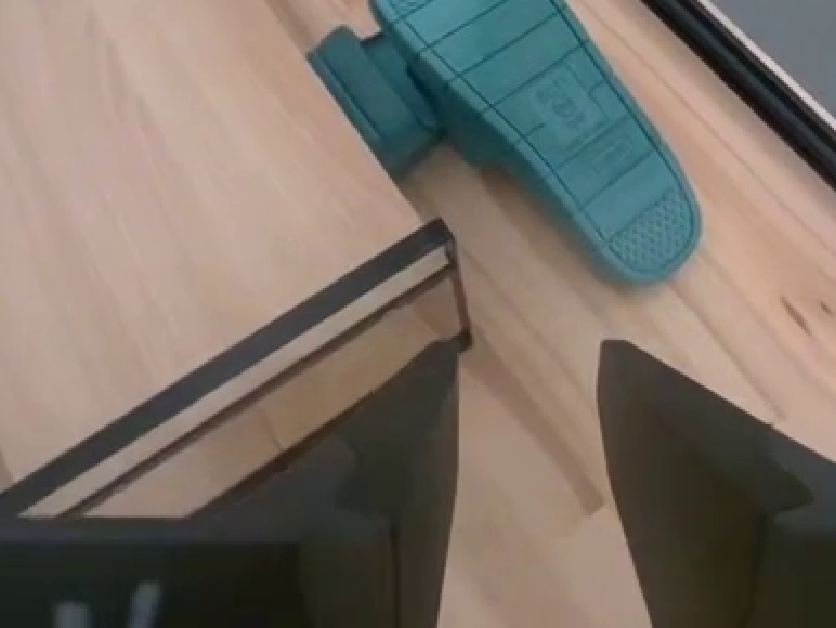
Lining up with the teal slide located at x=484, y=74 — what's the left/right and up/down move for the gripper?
About 3mm left and 3mm up.

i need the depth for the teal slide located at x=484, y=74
417mm from the camera.

